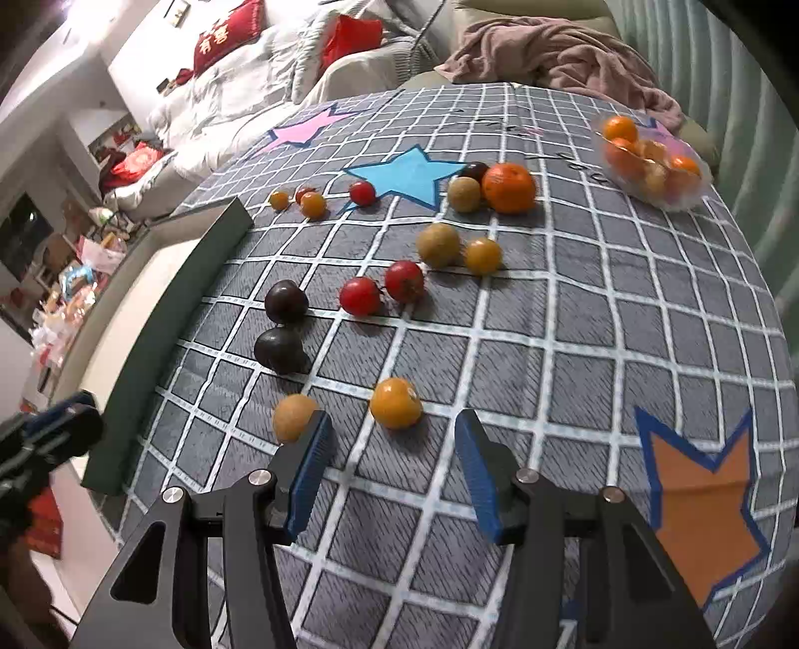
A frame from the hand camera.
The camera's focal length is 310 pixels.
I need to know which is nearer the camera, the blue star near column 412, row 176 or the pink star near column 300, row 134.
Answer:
blue star
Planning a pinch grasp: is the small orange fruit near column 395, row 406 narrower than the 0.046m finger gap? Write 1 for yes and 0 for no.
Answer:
1
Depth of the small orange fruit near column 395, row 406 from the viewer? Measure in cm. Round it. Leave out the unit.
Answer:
12
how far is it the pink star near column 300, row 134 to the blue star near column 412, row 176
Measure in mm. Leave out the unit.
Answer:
318
